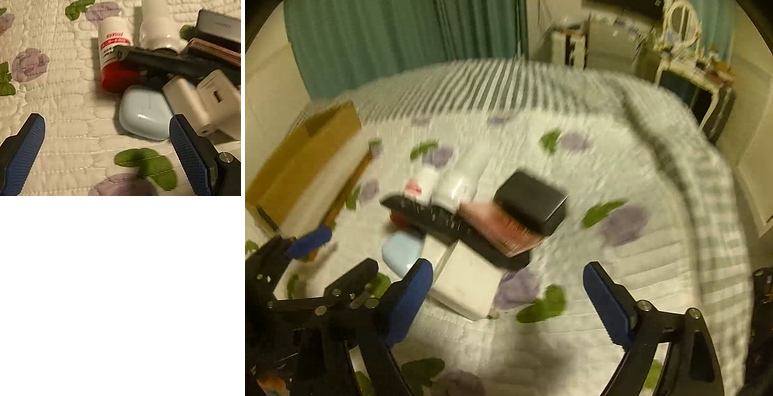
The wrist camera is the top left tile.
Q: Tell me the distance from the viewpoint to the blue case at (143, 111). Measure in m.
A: 0.160 metres
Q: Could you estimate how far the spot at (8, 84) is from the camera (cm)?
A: 18.6 centimetres
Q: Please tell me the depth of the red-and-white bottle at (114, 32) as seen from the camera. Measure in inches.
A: 7.6 inches
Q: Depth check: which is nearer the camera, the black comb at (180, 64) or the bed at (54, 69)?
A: The black comb
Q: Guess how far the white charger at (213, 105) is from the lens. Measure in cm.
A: 15.3 centimetres
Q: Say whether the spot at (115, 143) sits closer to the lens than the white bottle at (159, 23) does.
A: Yes
